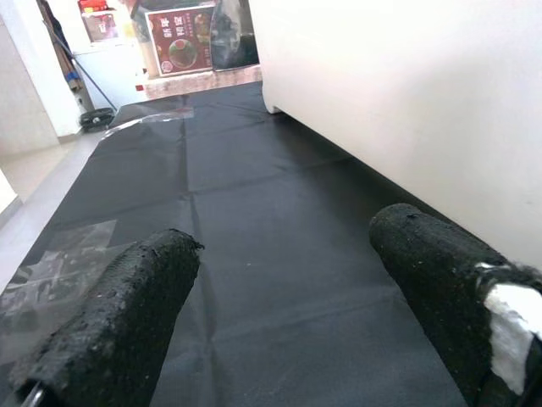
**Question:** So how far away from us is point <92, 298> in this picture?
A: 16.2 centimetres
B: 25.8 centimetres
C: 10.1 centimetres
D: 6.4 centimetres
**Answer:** D

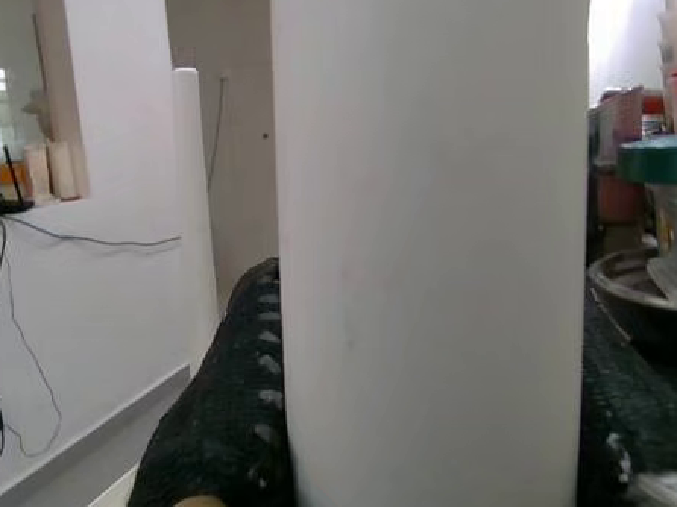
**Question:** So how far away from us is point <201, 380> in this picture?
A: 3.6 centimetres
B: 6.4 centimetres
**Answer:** B

